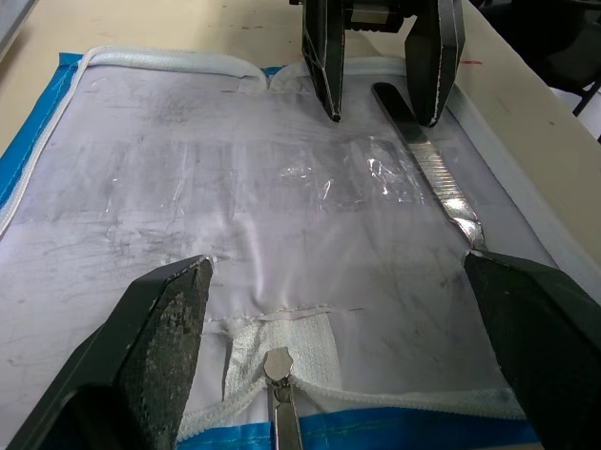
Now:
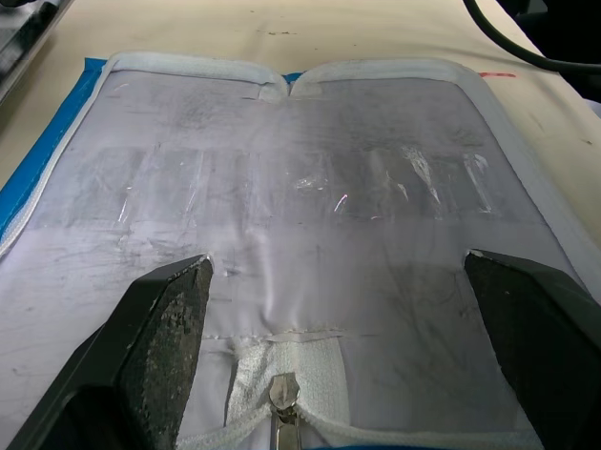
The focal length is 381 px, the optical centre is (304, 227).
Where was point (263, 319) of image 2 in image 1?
[255, 301]
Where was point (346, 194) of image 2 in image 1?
[329, 181]
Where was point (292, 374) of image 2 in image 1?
[285, 348]
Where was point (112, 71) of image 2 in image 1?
[88, 65]
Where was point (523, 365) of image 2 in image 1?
on the gripper
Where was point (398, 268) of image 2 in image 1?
[380, 244]
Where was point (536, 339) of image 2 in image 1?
on the gripper
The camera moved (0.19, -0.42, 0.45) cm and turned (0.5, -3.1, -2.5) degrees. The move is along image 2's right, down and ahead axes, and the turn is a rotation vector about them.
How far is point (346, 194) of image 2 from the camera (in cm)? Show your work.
In image 1: (329, 181)
Lens distortion: small
With the camera's turn undone = (329, 181) rotated by (-0.5, 3.1, 2.5) degrees = (352, 186)
Shift in y = 186 - 194 = -8 px, too small to triangulate
Estimated depth: about 11.8 cm
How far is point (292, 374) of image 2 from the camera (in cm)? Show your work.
In image 1: (285, 348)
Lens distortion: small
With the camera's turn undone = (285, 348) rotated by (-0.5, 3.1, 2.5) degrees = (300, 351)
Shift in y = 351 - 374 = -23 px
Pixels from centre = 351 - 227 = 124 px
Depth = (focal length * move down - pixels from centre * move ahead) / shift = (381 * (-0.42) - 124 * 0.45) / (-23) = (-160.02 - 55.8) / (-23) = -215.82 / (-23) = 9.4 cm
